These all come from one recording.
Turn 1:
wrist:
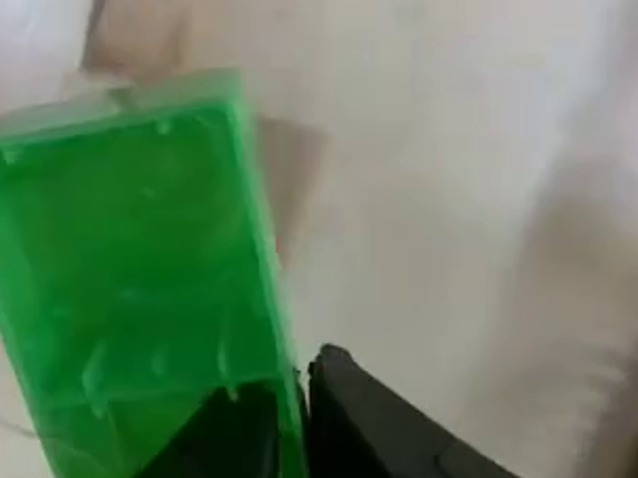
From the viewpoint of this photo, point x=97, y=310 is 0.090 m away.
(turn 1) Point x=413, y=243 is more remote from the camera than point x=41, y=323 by 0.047 m.
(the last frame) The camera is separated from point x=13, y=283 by 0.085 m.
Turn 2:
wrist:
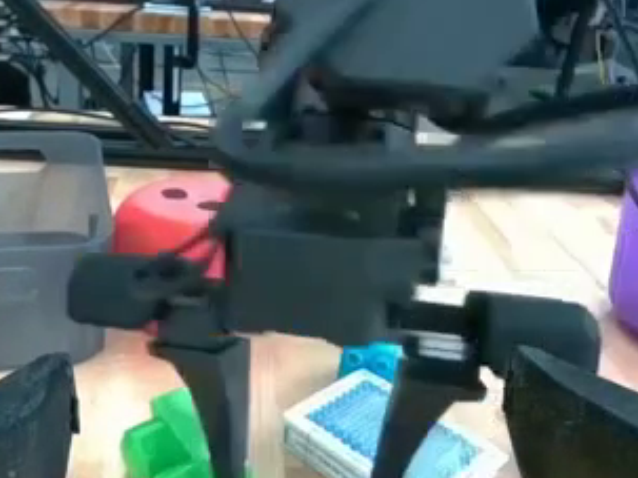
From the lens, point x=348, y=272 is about 0.186 m away.
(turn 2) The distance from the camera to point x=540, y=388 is 0.099 m.
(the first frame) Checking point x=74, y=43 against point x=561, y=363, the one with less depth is point x=74, y=43.
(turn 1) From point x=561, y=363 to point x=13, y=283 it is 0.114 m.
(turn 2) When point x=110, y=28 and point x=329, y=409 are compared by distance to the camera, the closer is point x=329, y=409.
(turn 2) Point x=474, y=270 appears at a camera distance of 0.557 m.
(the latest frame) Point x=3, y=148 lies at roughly 0.495 m from the camera.
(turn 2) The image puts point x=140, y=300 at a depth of 0.243 m.
